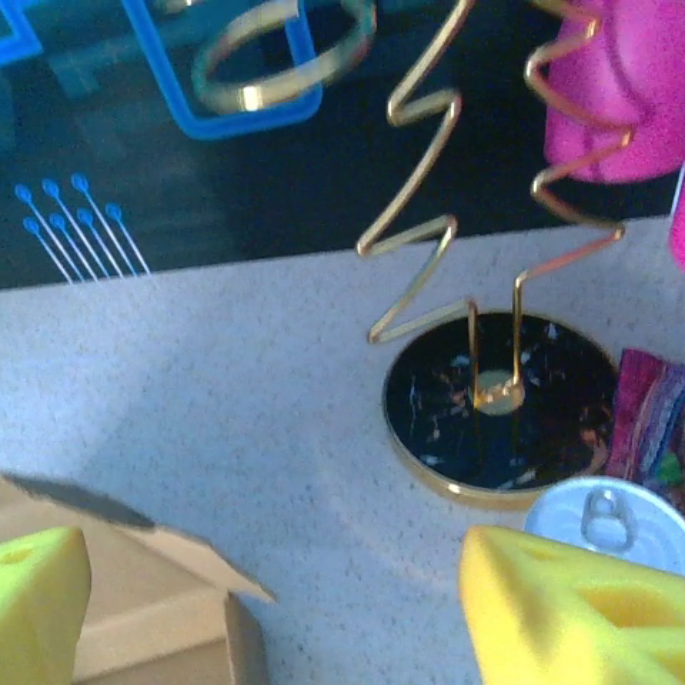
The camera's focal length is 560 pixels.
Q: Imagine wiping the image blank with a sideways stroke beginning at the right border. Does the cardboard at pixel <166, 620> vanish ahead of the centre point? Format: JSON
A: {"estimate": "no"}
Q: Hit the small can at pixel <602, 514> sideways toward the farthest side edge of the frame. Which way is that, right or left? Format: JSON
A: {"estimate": "left"}
